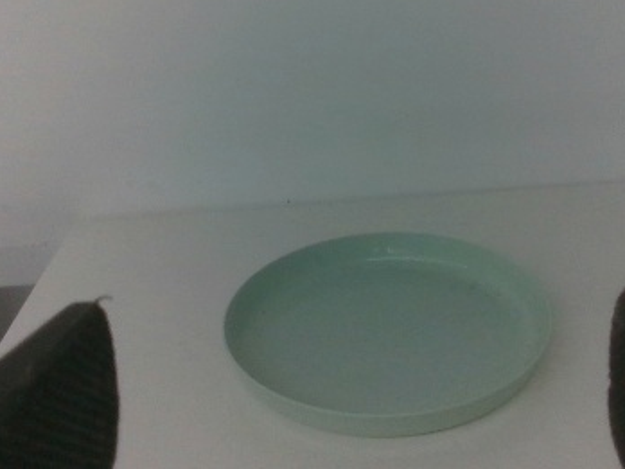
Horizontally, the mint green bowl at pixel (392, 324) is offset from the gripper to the right.
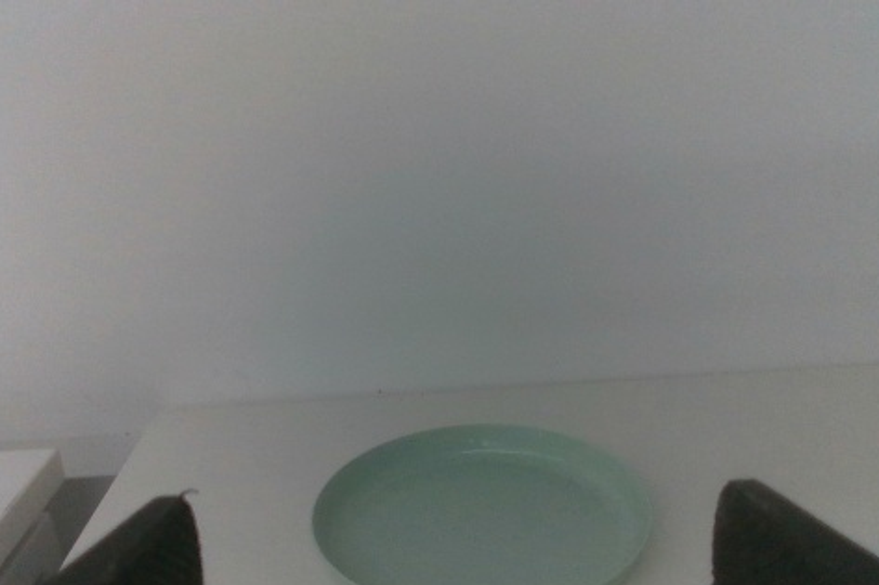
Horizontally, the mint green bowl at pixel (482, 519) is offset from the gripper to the right.
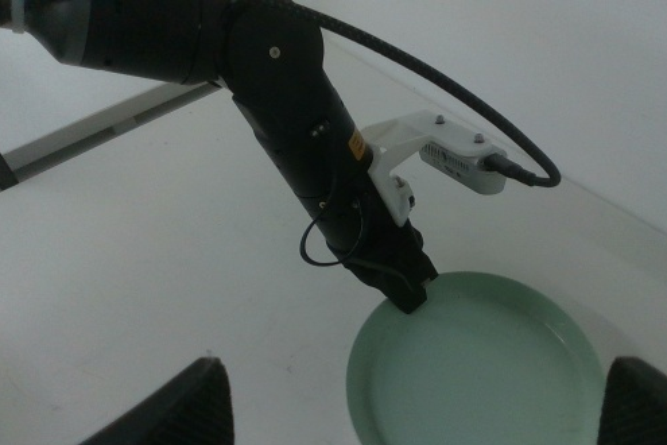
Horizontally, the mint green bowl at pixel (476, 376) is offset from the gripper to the right.
